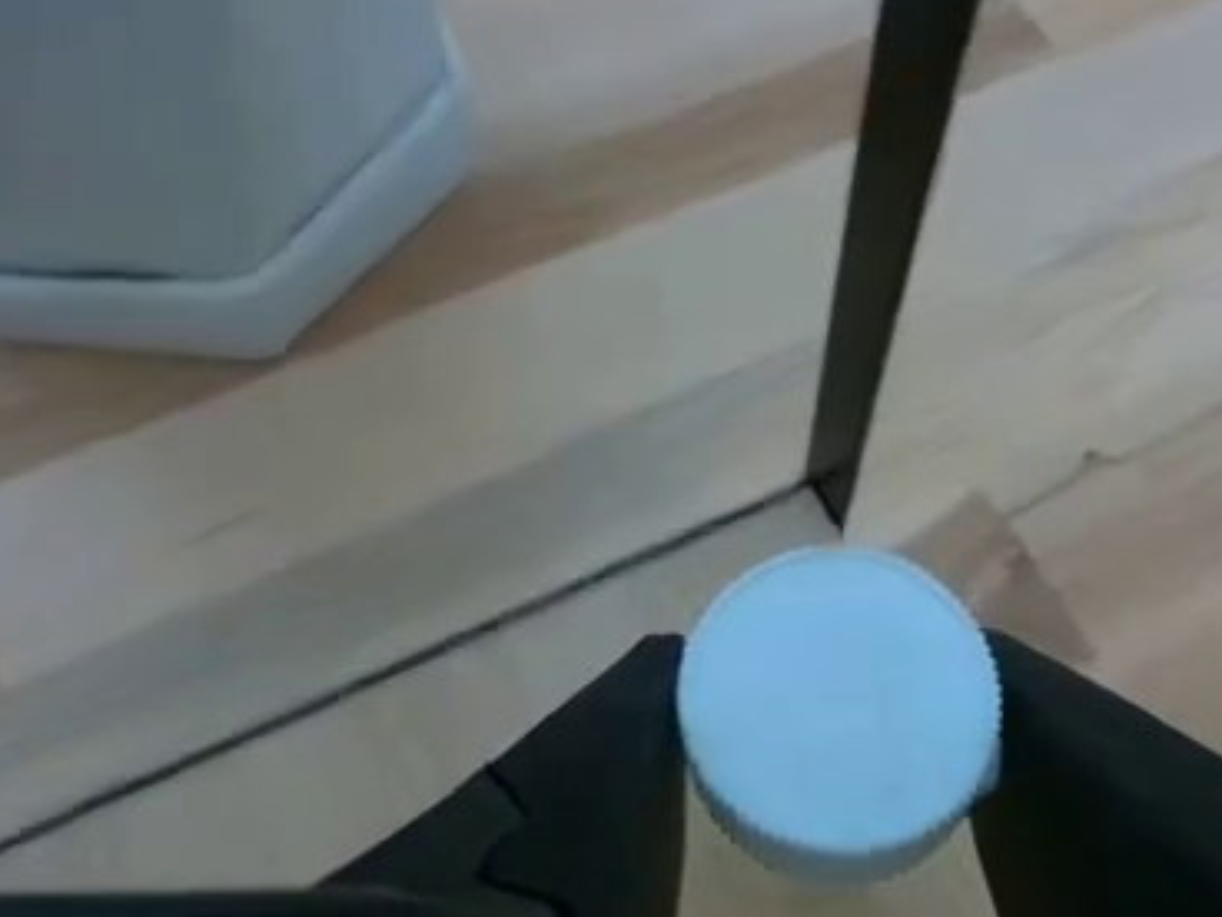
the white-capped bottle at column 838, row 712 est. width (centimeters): 2.7
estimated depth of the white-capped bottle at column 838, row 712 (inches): 3.5
